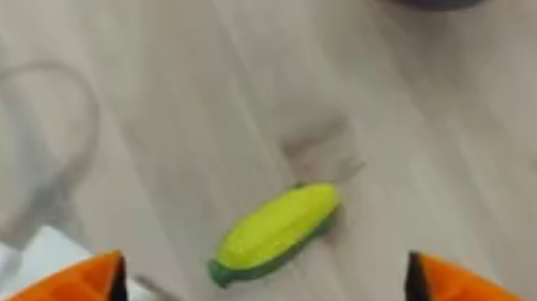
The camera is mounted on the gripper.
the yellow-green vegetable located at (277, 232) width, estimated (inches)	1.4
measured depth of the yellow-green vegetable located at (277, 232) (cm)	42.1
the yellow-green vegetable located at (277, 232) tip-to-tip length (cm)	9.6
